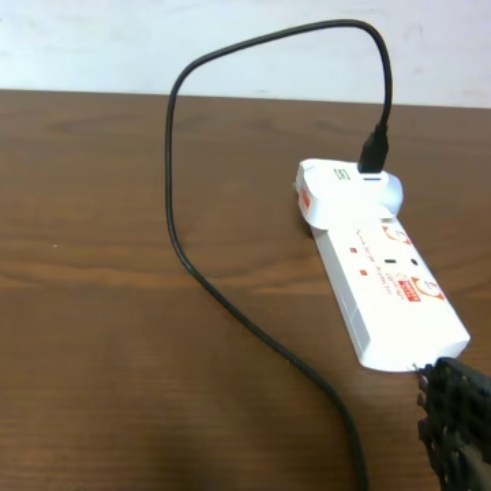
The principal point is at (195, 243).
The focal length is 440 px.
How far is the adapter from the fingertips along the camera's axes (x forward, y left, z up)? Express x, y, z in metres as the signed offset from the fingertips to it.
[0.144, -0.115, -0.012]
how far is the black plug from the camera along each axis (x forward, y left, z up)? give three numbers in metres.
[0.307, -0.124, 0.061]
